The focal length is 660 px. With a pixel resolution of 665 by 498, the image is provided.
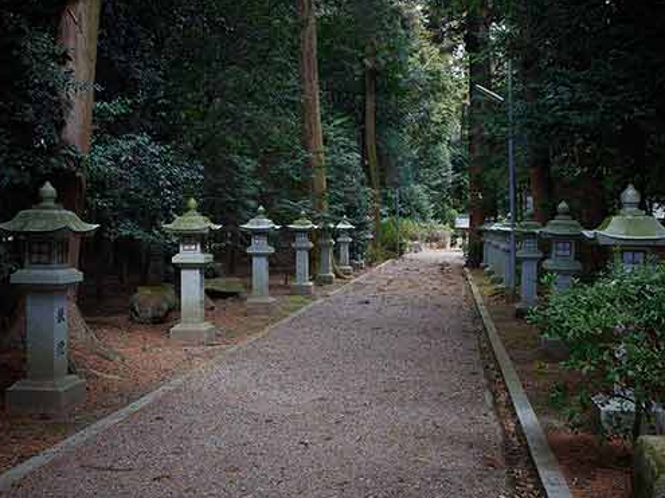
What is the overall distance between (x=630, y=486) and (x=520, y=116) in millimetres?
7116

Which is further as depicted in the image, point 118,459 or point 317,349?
point 317,349

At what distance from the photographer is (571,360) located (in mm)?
4394

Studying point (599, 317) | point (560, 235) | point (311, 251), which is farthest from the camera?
point (311, 251)

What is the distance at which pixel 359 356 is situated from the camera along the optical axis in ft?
29.6

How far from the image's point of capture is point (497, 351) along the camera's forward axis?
29.7 ft

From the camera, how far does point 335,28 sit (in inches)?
1014

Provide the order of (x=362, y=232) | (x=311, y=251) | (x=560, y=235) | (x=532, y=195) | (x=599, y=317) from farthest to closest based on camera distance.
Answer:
(x=362, y=232)
(x=311, y=251)
(x=532, y=195)
(x=560, y=235)
(x=599, y=317)

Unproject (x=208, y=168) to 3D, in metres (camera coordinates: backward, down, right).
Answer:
(-14.07, -1.72, -2.63)

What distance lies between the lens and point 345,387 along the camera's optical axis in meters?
7.26

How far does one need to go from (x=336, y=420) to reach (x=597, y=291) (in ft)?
8.63

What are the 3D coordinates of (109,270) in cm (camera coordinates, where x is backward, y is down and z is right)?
(-1921, 63, -647)

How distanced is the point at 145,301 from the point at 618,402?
869 centimetres

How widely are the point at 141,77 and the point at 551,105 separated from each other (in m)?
6.45

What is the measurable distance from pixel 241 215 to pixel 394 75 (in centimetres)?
1723

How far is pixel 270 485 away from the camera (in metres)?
4.35

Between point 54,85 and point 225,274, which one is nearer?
point 54,85

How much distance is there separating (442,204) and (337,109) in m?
24.1

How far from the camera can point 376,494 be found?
13.7ft

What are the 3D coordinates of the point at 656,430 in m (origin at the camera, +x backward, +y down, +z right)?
(-4.50, 1.25, 2.24)

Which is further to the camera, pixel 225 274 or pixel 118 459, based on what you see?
pixel 225 274

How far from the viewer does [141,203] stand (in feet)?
34.2

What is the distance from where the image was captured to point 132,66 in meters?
10.7
